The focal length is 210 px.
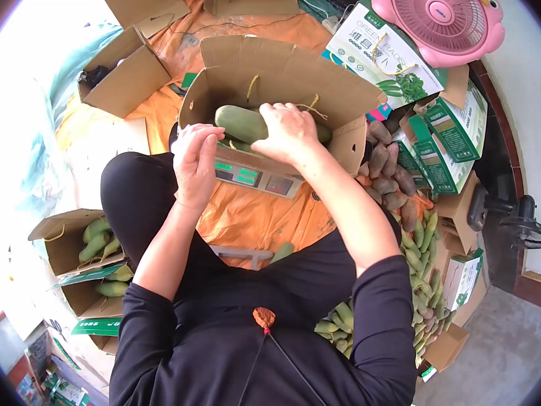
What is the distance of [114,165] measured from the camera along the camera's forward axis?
26.6 centimetres

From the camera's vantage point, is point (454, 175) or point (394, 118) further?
point (394, 118)

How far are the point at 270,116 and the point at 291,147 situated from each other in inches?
2.58

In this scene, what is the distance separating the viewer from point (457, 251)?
0.902 metres

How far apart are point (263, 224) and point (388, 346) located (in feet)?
1.979

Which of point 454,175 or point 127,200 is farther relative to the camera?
point 454,175

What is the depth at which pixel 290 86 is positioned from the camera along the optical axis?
0.401 m

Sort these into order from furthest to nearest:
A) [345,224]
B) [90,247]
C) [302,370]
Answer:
[90,247] > [345,224] > [302,370]

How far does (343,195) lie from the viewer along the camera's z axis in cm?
26.2

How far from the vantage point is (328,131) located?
541mm

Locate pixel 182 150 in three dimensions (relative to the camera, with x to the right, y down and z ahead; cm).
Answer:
(-12.1, -7.1, 25.9)

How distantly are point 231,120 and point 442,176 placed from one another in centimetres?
79.5

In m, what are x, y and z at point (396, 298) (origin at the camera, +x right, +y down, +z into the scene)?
(0.155, 0.119, 0.203)

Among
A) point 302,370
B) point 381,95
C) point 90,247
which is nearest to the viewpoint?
point 302,370

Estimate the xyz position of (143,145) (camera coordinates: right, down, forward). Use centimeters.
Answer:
(-47.3, -21.4, 64.8)

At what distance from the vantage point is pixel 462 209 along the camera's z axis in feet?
2.289

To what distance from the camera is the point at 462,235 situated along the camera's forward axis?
2.362 ft

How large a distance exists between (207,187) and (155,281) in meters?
0.167

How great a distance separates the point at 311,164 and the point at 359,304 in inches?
8.13

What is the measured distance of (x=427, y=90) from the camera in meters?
0.443

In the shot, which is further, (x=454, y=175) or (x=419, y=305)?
(x=419, y=305)

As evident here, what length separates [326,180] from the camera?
26.9 cm

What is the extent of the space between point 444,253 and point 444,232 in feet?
0.581
